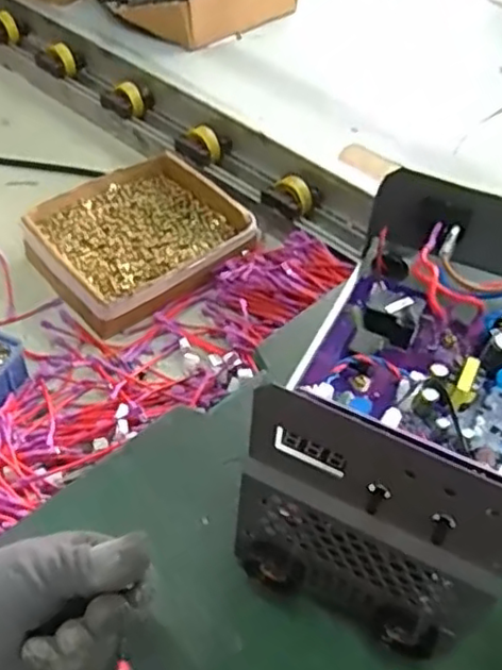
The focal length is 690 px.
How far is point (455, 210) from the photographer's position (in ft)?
1.503

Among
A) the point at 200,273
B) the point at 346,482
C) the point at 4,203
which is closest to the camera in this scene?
the point at 346,482

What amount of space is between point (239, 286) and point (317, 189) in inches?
6.29

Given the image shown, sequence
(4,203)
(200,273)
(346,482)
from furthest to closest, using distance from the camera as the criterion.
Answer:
(4,203), (200,273), (346,482)

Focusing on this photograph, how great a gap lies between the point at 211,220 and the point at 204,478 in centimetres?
39.0

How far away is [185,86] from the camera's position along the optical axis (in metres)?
0.944

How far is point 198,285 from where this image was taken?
771 millimetres

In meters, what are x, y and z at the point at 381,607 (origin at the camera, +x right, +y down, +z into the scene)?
(0.079, 0.169, 0.419)

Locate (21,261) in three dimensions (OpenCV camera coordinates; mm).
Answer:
(-272, -84, 812)

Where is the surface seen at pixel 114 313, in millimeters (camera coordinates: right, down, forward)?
(-143, -20, 715)

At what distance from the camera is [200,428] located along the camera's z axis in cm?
54.8

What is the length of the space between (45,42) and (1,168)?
267 mm

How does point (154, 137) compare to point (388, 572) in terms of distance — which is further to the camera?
point (154, 137)

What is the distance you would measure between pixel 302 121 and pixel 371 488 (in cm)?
62.8

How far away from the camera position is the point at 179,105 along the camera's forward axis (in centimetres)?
95.6

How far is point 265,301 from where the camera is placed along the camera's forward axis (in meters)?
0.739

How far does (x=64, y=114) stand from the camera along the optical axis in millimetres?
994

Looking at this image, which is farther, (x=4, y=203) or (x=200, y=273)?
(x=4, y=203)

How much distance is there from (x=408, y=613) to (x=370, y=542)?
0.065 metres

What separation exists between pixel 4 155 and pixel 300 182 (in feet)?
1.348

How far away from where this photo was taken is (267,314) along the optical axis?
0.735 meters

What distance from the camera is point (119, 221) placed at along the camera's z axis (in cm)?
81.9

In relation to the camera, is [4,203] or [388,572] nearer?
[388,572]
